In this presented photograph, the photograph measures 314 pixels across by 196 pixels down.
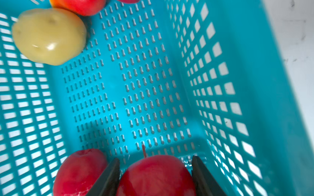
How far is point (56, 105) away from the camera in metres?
0.19

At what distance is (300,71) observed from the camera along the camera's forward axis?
13.1cm

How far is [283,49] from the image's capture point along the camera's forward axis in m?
0.13

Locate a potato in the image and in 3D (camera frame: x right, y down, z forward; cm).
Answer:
[49, 37], at (-12.3, -6.6, 14.1)

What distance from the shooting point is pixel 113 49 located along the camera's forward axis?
0.18 meters

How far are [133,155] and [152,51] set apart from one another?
13.7 centimetres

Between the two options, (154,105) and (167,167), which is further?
(154,105)

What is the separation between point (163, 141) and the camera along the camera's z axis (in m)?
0.17

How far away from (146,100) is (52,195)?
168 millimetres

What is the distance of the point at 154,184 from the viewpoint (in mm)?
74

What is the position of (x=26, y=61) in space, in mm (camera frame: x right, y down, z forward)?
(-182, -48, 171)

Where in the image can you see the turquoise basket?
[224, 100]

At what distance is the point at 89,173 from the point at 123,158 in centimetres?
4.7

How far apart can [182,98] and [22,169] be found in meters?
0.20

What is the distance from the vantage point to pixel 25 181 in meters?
0.15

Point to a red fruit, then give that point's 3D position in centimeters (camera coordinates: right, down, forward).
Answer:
[156, 184], at (-0.1, 4.6, 7.4)

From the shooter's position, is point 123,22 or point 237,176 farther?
point 123,22

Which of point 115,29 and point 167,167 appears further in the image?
point 115,29

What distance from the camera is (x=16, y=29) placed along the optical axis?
0.480 feet

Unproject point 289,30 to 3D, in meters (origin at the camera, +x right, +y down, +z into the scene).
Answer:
(0.139, -0.067, 0.131)
